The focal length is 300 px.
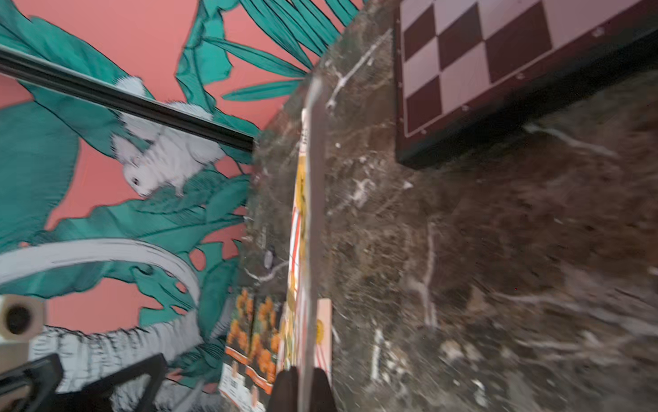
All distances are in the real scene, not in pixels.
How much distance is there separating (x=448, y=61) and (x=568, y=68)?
75 mm

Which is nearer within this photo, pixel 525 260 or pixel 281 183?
pixel 525 260

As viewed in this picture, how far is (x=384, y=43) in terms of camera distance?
332 millimetres

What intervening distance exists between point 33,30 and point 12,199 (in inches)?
10.65

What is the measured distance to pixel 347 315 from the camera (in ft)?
0.979

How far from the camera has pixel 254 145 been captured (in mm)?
677

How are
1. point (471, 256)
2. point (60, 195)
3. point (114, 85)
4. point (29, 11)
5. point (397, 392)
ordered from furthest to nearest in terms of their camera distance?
1. point (114, 85)
2. point (60, 195)
3. point (29, 11)
4. point (397, 392)
5. point (471, 256)

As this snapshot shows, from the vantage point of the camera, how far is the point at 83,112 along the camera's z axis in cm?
55.8

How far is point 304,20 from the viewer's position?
447 millimetres

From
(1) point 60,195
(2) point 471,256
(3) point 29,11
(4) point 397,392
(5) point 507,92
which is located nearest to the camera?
(5) point 507,92

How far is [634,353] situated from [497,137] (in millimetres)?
121

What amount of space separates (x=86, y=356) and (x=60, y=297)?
0.350ft

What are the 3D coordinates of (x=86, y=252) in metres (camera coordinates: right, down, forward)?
(-0.453, 0.080, 0.515)

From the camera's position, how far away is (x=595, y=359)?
0.150m

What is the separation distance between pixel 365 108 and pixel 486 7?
15.4cm

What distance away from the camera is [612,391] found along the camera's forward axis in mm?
143

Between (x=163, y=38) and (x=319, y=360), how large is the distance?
51.5cm

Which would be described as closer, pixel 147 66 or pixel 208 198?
pixel 147 66

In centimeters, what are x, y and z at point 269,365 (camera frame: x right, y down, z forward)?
(-8.5, 20.4, 40.9)

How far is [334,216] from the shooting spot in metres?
0.353

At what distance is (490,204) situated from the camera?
0.669 ft

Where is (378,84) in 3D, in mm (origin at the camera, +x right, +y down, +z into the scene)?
(50, -121, 328)
